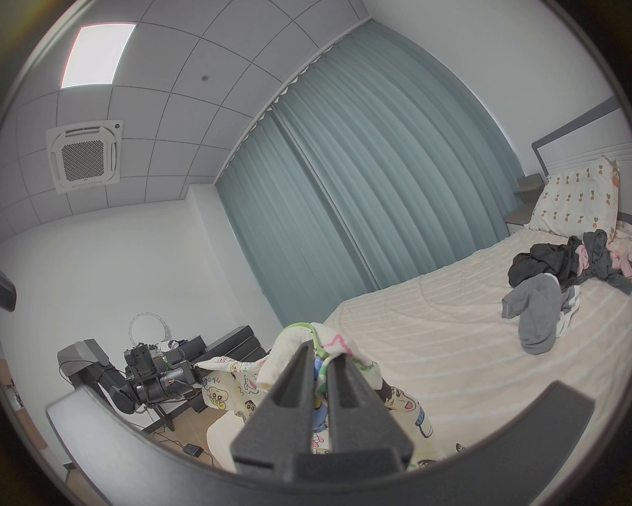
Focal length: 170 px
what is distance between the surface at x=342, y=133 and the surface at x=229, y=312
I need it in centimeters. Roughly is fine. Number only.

276

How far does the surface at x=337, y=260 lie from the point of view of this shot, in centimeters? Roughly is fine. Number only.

178

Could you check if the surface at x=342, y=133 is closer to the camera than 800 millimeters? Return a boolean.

False

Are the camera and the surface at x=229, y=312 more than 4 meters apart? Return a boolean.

False

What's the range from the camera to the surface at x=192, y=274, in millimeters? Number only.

2203

